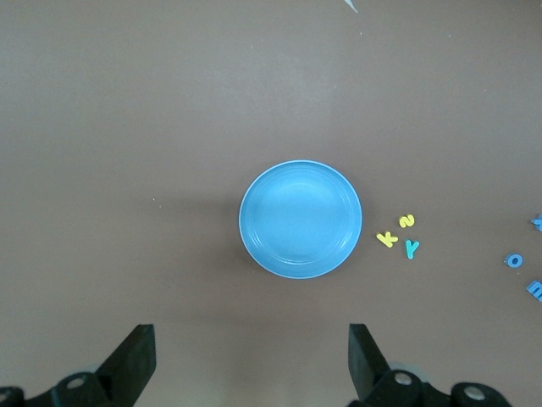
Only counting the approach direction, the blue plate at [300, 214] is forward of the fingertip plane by 0.39 meters.
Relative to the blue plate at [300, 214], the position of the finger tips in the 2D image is lower.
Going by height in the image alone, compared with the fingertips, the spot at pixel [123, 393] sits lower.
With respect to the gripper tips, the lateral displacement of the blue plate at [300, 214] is 0.05 meters right.
